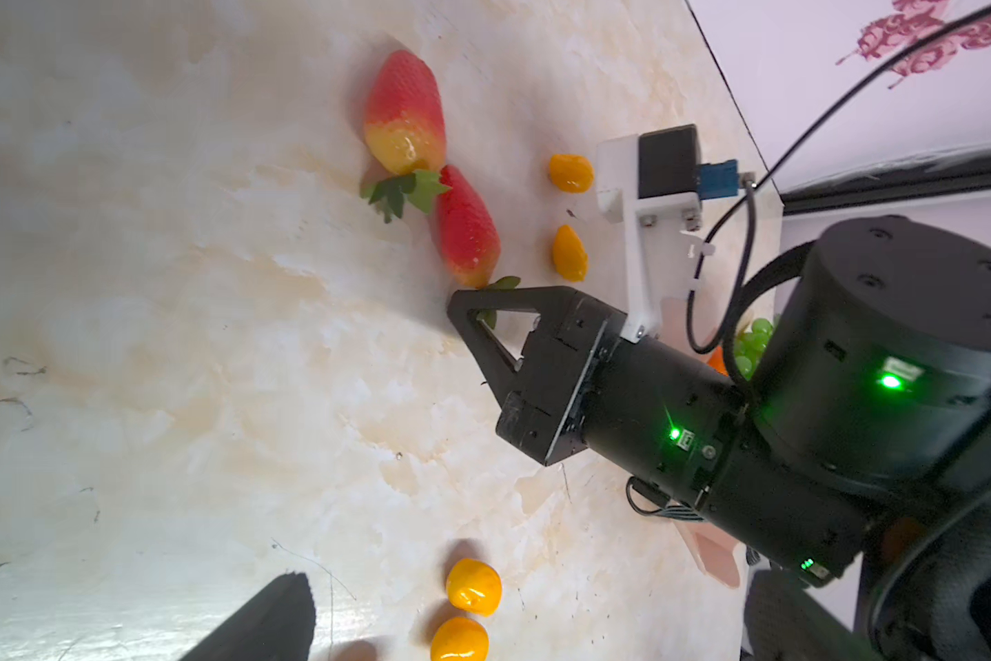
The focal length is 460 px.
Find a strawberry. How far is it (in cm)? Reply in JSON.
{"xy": [466, 229], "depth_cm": 23.7}
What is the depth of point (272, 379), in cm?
19.4
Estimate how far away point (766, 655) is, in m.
0.09
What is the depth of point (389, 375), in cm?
23.5
